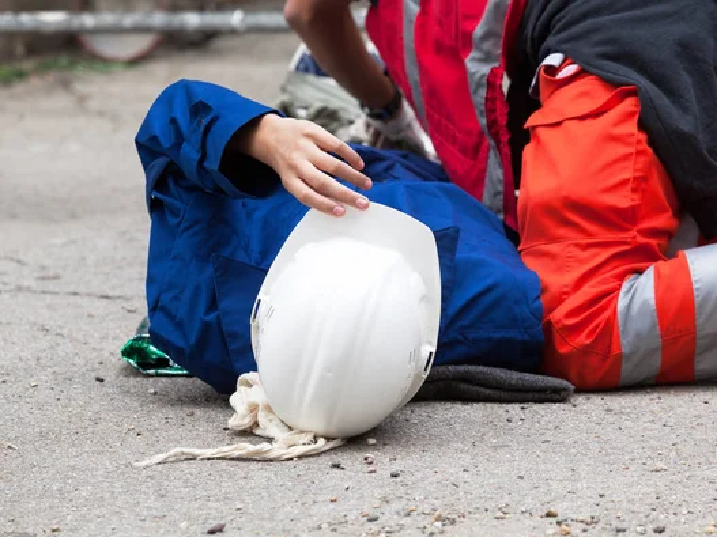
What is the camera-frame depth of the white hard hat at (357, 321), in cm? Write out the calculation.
Edges: (351, 208), (351, 437)
Real size across the view: about 29.6 cm
Size in the image = 437 - 208 = 229 px
Focal length: about 4490 px
Depth = focal length * real size / size in the image = 4490 * 29.6 / 229 = 580.4 cm
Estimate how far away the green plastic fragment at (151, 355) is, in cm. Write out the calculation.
Edges: (144, 317), (189, 376)
Real size across the view: about 10.3 cm
Size in the image = sqrt((189 - 144)^2 + (376 - 317)^2) = 74 px
Depth = focal length * real size / size in the image = 4490 * 10.3 / 74 = 625.0 cm
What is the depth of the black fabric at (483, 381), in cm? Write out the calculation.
Edges: (420, 388), (573, 387)
Real size across the view: about 20.5 cm
Size in the image = sqrt((573 - 420)^2 + (388 - 387)^2) = 153 px
Depth = focal length * real size / size in the image = 4490 * 20.5 / 153 = 601.6 cm
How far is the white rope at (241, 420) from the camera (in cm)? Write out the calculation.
Edges: (152, 456), (338, 447)
Real size across the view: about 24.2 cm
Size in the image = sqrt((338 - 152)^2 + (456 - 447)^2) = 186 px
Depth = focal length * real size / size in the image = 4490 * 24.2 / 186 = 584.2 cm
